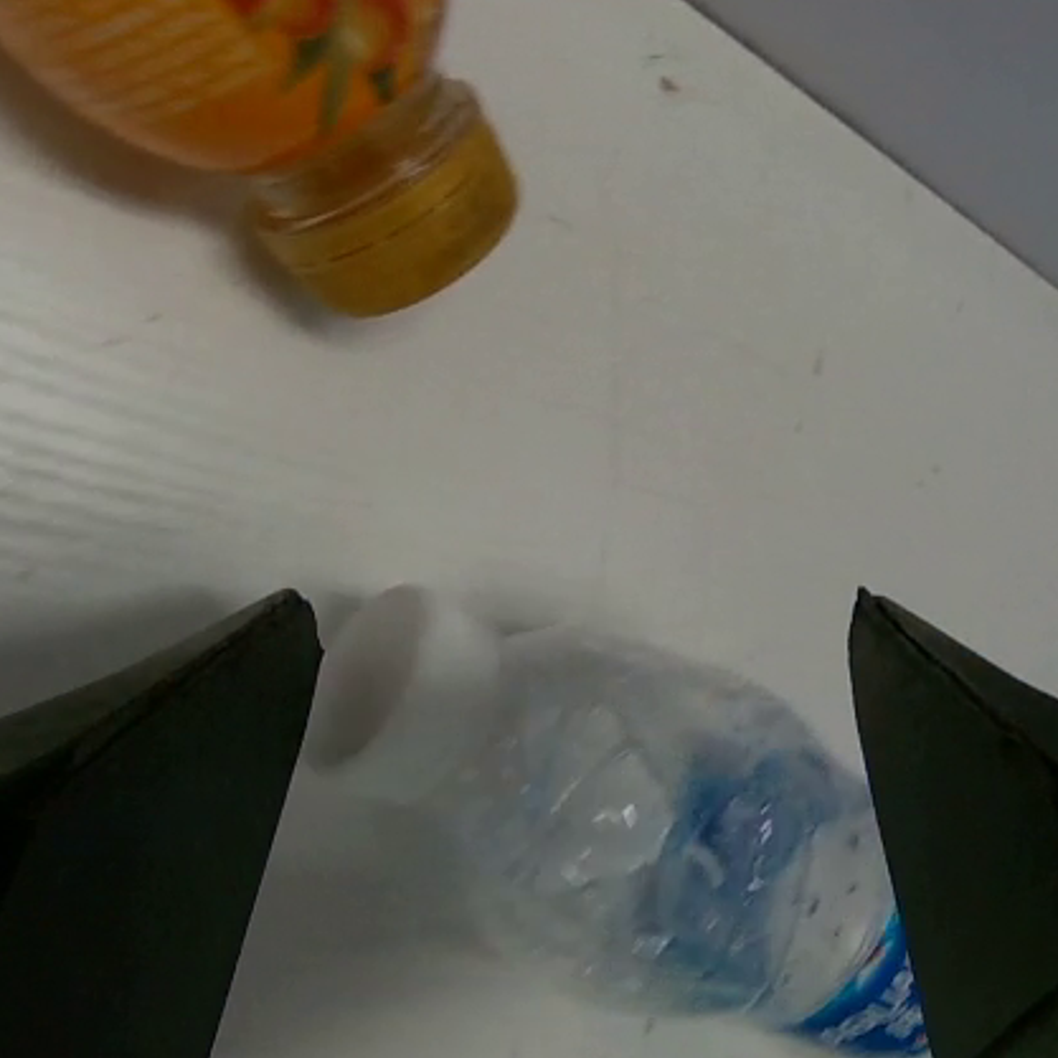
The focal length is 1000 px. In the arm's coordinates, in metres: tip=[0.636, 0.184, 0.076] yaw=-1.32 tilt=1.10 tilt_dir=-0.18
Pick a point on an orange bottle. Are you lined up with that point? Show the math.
Orange bottle: at (229, 8)
Spot straight below the gripper: (422, 601)
Error right in the image ≈ -0.056 m
Error up in the image ≈ 0.070 m
Image right, in the arm's axes = (cos(yaw), sin(yaw)) = (cos(-1.32), sin(-1.32)) = (0.248, -0.969)
Image up, in the arm's axes = (-sin(yaw), cos(yaw)) = (0.969, 0.248)
Move = error right × image right + error up × image up = -0.056 × (0.248, -0.969) + 0.070 × (0.969, 0.248) = (0.054, 0.072) m
Target = tip + move = (0.636, 0.184) + (0.054, 0.072) = (0.690, 0.256) m
Length of the move = √(0.054² + 0.072²) = 0.090 m
Lined up (within 0.02 m)? 0.090 ≥ 0.02, so no
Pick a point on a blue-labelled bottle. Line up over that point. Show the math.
Blue-labelled bottle: at (673, 833)
Spot straight below the gripper: (422, 601)
Error right in the image ≈ 0.019 m
Error up in the image ≈ -0.035 m
Image right, in the arm's axes = (cos(yaw), sin(yaw)) = (cos(-1.32), sin(-1.32)) = (0.248, -0.969)
Image up, in the arm's axes = (-sin(yaw), cos(yaw)) = (0.969, 0.248)
Move = error right × image right + error up × image up = 0.019 × (0.248, -0.969) + (-0.035) × (0.969, 0.248) = (-0.029, -0.027) m
Target = tip + move = (0.636, 0.184) + (-0.029, -0.027) = (0.607, 0.157) m
Length of the move = √((-0.029)² + (-0.027)²) = 0.040 m
Already lined up (within 0.02 m)? 0.040 ≥ 0.02, so no
